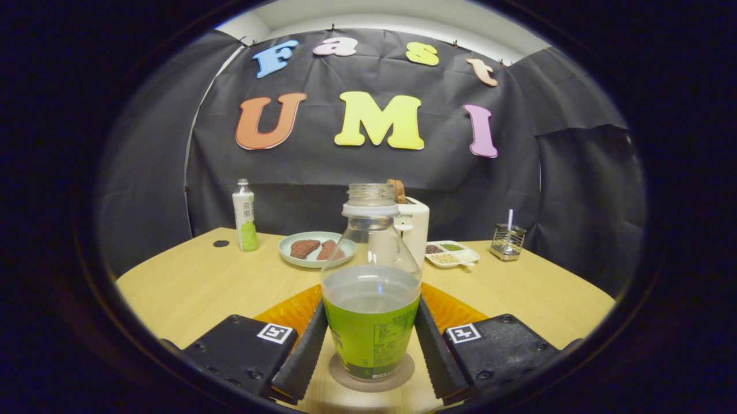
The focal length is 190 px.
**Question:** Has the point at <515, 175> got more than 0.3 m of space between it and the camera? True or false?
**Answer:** True.

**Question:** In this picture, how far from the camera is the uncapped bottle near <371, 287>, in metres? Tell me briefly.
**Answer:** The uncapped bottle near <371, 287> sits 0.089 m from the camera.

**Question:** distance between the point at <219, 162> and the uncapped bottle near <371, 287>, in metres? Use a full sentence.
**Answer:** The direct distance between the point at <219, 162> and the uncapped bottle near <371, 287> works out to 0.844 m.

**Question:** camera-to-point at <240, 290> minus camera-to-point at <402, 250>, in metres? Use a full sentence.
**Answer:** From the viewpoint, the point at <240, 290> is farther than the point at <402, 250> by approximately 0.132 m.

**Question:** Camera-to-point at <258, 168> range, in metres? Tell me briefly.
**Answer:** The depth at the point at <258, 168> is 0.591 m.

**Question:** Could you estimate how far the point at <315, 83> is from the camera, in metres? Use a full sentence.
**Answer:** The range from the camera to the point at <315, 83> is 0.575 m.

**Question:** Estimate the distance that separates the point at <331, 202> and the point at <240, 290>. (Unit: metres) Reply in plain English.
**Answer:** Straight-line distance, the point at <331, 202> to the point at <240, 290>: 0.457 m.

